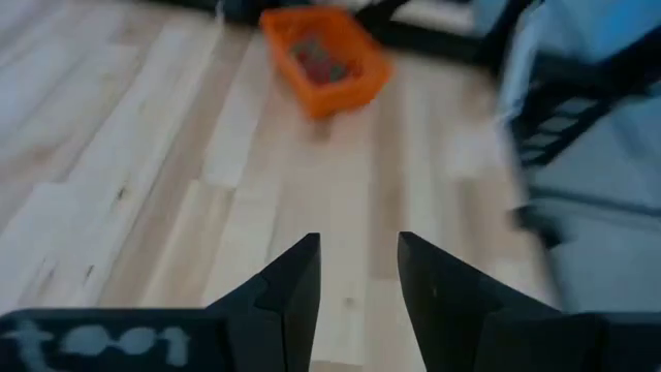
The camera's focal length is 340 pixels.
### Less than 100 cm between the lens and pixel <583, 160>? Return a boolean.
false

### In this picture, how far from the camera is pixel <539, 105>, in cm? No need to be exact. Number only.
56

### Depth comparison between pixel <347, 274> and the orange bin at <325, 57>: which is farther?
orange bin at <325, 57>

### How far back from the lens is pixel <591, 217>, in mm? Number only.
1558

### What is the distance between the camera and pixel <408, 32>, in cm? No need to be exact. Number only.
52

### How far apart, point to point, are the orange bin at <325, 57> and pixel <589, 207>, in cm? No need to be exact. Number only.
172

